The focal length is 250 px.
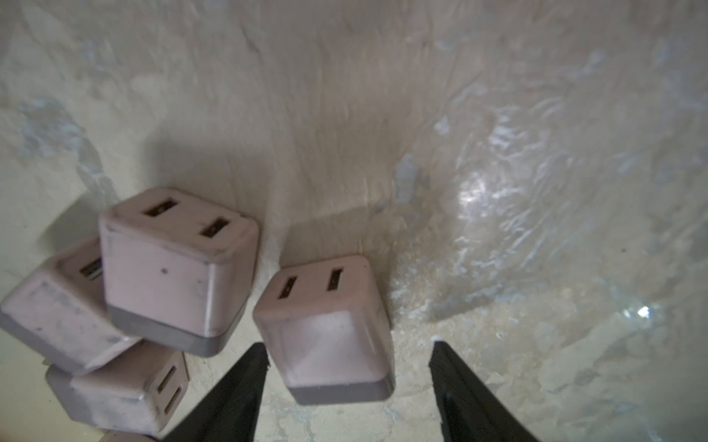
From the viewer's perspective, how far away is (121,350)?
0.099m

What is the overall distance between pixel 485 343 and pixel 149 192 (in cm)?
14.2

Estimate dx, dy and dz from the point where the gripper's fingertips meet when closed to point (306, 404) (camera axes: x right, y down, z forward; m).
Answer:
(-0.017, 0.016, 0.000)

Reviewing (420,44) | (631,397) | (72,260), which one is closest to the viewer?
(420,44)

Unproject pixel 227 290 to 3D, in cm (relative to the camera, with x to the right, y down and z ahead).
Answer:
(-3.9, 2.1, 7.9)

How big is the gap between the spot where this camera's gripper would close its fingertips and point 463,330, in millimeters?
50

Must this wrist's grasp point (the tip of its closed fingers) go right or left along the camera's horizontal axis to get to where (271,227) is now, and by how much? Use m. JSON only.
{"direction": "left", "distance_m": 0.030}

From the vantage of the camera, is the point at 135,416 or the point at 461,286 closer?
the point at 461,286

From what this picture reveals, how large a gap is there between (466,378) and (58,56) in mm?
153

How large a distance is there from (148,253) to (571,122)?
125 mm

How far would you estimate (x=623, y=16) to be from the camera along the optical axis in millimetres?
58

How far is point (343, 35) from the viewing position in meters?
0.066

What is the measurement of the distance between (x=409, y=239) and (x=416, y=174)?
0.023 m

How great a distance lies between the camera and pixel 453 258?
0.091m

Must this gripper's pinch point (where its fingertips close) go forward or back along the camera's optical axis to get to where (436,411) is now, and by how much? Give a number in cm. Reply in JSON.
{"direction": "forward", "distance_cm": 3.8}

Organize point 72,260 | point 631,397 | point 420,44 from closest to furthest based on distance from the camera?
point 420,44 → point 72,260 → point 631,397

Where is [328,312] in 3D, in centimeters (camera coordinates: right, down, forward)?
(-0.7, 2.7, 7.7)

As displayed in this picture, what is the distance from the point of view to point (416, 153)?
76mm

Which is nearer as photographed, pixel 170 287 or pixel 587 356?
pixel 170 287

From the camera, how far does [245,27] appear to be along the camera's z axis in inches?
2.64

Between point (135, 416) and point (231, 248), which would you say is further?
point (135, 416)

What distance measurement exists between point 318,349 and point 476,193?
70 mm

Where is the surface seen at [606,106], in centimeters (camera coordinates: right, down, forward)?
(6.8, -2.8, 6.6)

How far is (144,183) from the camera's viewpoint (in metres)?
0.092

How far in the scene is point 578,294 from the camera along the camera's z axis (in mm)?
92

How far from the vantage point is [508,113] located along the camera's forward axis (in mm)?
69

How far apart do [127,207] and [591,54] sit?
0.133 m
